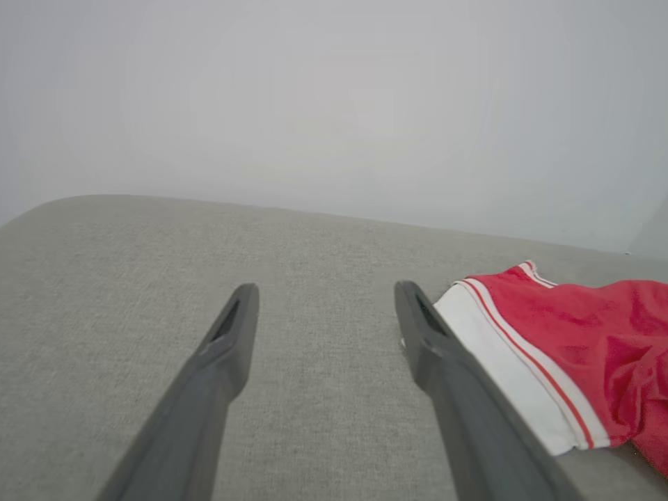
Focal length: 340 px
Between the point at [234, 239] and the point at [532, 83], the one more in the foreground is the point at [234, 239].
By my estimate, the point at [447, 92] is forty-nine centimetres from the camera.
In camera coordinates, the pale wall @ [331, 104] has a depth of forty-eight centimetres.
The straight-line distance between the pale wall @ [331, 104] and the point at [508, 63] is twenty-six centimetres.
